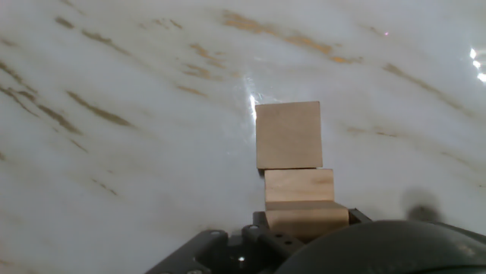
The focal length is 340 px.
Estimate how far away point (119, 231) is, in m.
0.30
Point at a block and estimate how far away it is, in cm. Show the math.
Position in the image: (289, 147)
Edges: (286, 103), (289, 168)
Span in pixels = sqrt((289 - 286)**2 + (168 - 103)**2) = 65 px
Actual span ~ 4.7 cm
Depth = focal length * actual span / span in pixels = 340 * 4.7 / 65 = 24.6 cm
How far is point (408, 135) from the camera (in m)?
0.29
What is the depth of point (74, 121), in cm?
31.5
